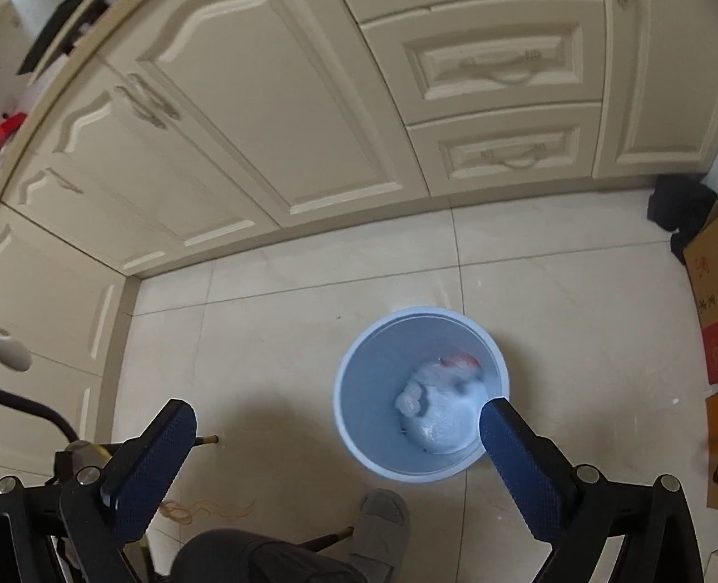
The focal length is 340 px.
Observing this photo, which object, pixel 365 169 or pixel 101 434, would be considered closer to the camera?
pixel 365 169

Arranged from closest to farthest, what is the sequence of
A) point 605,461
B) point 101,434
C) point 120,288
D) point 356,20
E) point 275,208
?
point 356,20, point 605,461, point 275,208, point 101,434, point 120,288

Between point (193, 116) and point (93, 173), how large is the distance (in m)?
0.366

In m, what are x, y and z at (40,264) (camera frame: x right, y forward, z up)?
(-1.095, 0.801, 0.106)

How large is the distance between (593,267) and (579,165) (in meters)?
0.232

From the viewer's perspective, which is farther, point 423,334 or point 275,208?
point 275,208

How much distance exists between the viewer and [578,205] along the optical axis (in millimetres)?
717

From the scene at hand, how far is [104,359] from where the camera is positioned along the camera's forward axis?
103.9 cm

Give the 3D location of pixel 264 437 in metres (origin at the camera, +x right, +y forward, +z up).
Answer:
(-0.234, 0.786, -0.367)

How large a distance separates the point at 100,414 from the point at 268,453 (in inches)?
30.88

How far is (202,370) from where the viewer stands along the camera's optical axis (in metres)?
0.941

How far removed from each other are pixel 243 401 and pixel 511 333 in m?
0.688

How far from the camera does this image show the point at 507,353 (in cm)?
66.7

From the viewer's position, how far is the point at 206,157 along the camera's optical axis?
653 mm

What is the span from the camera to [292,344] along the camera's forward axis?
33.98 inches

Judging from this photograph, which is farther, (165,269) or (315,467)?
(165,269)

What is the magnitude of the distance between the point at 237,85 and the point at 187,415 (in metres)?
0.586

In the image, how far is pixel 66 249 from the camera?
0.914 metres

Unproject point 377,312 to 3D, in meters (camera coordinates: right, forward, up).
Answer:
(0.045, 0.813, -0.050)

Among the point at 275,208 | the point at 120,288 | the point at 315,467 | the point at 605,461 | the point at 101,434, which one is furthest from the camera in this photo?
the point at 120,288

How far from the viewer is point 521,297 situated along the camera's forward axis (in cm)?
69.9

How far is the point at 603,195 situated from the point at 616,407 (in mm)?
518

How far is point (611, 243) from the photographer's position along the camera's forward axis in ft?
2.150
